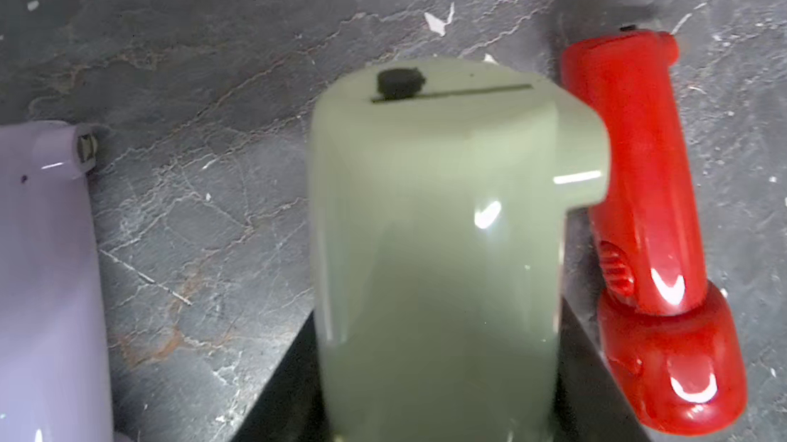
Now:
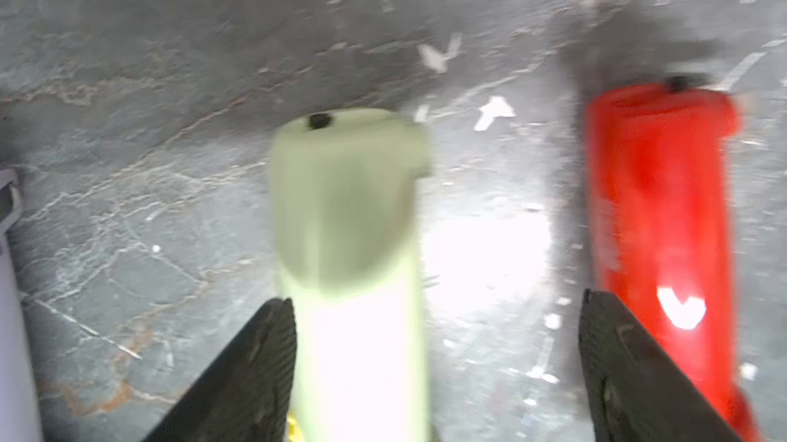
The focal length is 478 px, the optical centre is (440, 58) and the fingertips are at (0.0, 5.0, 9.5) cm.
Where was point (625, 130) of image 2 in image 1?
[593, 58]
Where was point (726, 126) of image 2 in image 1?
[669, 55]
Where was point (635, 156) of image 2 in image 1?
[601, 85]
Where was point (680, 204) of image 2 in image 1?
[641, 122]
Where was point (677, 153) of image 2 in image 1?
[633, 78]
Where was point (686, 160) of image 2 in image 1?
[641, 84]
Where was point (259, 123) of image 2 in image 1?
[296, 81]
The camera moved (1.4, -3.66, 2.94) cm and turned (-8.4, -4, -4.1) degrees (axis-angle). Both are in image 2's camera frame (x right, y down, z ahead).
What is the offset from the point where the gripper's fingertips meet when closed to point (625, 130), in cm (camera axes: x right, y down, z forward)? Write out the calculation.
In image 1: (593, 58)
Lens distortion: small
With the camera's turn undone = (593, 58) rotated by (8.4, 4, 4.1) degrees = (634, -1)
Disparity in y = -1 - 130 = -131 px
Pixels from centre = -1 - 58 = -59 px
Depth = (focal length · move down - pixels from centre · move ahead) / disparity = (478 · (-3.66) - (-59) · 2.94) / (-131) = (-1749.48 - (-173.46)) / (-131) = -1576.02 / (-131) = 12.0 cm
Right of the camera = (x - centre x) · depth / focal length = (625 - 440) · 12.0 / 478 = 4.6 cm
Down from the camera = (y - centre y) · depth / focal length = (130 - 58) · 12.0 / 478 = 1.8 cm
Offset = (right, down, depth) - fingertips = (4.6, 1.8, 12.0) - (0.0, 5.0, 9.5) = (4.6, -3.2, 2.5) cm
If I closed now, would that point be between the fingertips? no
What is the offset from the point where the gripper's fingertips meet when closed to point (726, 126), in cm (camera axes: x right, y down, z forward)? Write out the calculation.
In image 1: (669, 55)
Lens distortion: small
With the camera's turn undone = (669, 55) rotated by (8.4, 4, 4.1) degrees = (716, 1)
Disparity in y = 1 - 126 = -125 px
Pixels from centre = 1 - 58 = -57 px
Depth = (focal length · move down - pixels from centre · move ahead) / disparity = (478 · (-3.66) - (-57) · 2.94) / (-125) = (-1749.48 - (-167.58)) / (-125) = -1581.9 / (-125) = 12.7 cm
Right of the camera = (x - centre x) · depth / focal length = (726 - 440) · 12.7 / 478 = 7.6 cm
Down from the camera = (y - centre y) · depth / focal length = (126 - 58) · 12.7 / 478 = 1.8 cm
Offset = (right, down, depth) - fingertips = (7.6, 1.8, 12.7) - (0.0, 5.0, 9.5) = (7.6, -3.2, 3.2) cm
If I closed now, would that point be between the fingertips? no
